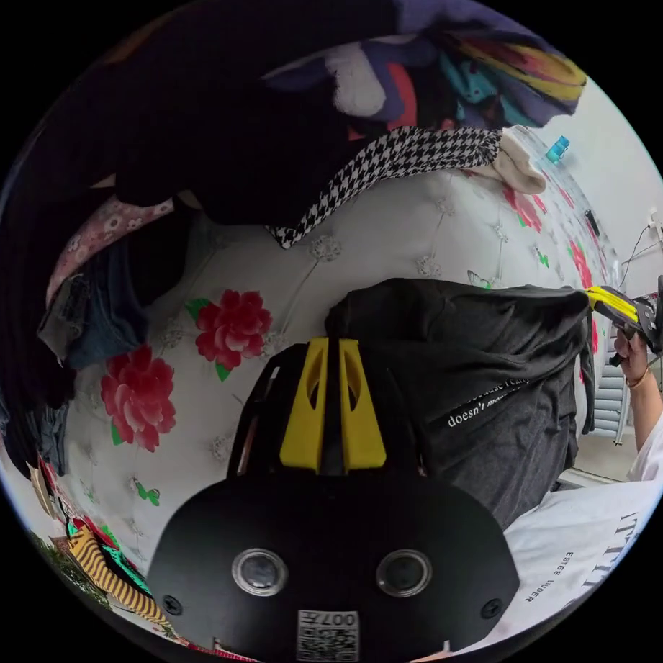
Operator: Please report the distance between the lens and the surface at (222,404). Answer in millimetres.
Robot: approximately 201 mm
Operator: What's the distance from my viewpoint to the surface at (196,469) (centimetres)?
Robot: approximately 18.2 cm
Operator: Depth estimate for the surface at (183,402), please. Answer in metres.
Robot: approximately 0.196 m
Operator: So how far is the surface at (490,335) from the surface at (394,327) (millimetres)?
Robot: approximately 151 mm
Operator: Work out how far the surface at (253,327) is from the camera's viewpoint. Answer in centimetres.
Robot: approximately 21.7 cm
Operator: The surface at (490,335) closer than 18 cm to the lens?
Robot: no
